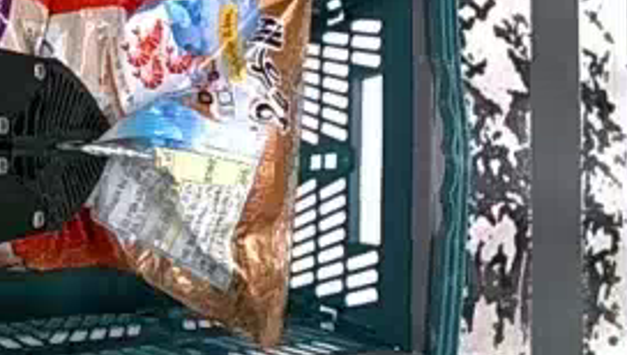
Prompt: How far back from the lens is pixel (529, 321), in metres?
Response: 1.838 metres

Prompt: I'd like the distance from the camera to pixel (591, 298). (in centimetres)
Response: 207.5 centimetres

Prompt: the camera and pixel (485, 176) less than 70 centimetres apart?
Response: no

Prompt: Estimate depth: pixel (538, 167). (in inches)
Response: 74.6 inches

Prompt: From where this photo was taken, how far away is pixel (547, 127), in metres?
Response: 1.934 metres

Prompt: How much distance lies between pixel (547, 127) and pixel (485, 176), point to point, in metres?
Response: 0.409 metres

